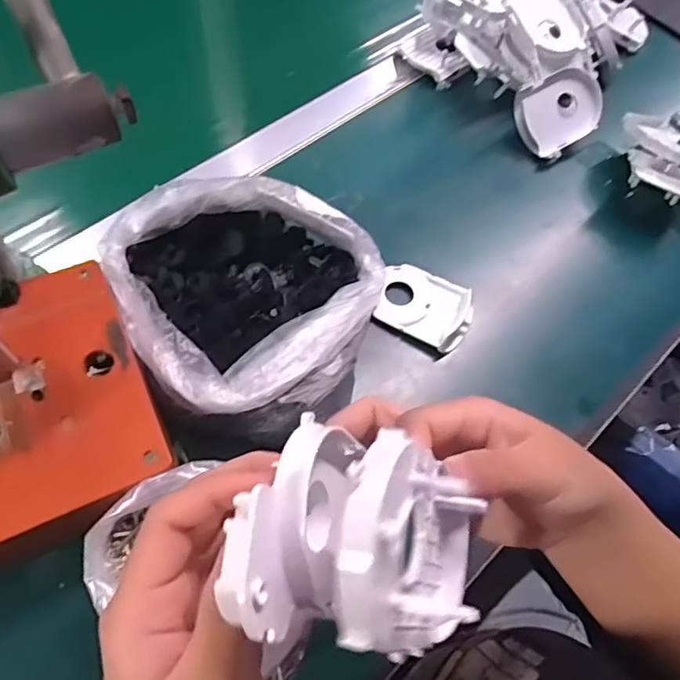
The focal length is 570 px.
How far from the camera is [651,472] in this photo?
0.586 meters

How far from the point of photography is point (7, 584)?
34.4 centimetres

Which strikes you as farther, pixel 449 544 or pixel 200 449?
pixel 200 449

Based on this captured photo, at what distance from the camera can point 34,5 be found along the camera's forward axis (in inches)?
8.38

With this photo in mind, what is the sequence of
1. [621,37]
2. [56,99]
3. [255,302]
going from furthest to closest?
[621,37]
[255,302]
[56,99]

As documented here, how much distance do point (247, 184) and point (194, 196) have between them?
40mm

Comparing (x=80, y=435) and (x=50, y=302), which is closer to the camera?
(x=80, y=435)

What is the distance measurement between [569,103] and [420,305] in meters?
0.271

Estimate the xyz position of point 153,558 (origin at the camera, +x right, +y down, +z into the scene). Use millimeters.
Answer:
(-62, 72, 186)

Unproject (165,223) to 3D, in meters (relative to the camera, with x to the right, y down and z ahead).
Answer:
(-0.126, -0.084, 0.408)

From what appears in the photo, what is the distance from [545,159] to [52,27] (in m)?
0.437

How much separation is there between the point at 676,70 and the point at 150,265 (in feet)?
2.006

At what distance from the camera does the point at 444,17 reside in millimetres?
560

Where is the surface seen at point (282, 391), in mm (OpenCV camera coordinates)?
(-37, 33, 362)

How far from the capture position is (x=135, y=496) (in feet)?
0.973

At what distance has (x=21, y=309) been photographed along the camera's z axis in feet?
1.119

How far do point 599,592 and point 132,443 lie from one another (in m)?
0.258

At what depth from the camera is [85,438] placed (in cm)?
31.2

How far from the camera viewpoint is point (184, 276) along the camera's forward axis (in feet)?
1.392

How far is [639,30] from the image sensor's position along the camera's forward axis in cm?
60.3

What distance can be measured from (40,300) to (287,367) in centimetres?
15.7

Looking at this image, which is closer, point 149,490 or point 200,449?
point 149,490

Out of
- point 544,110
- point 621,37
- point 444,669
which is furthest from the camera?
point 621,37
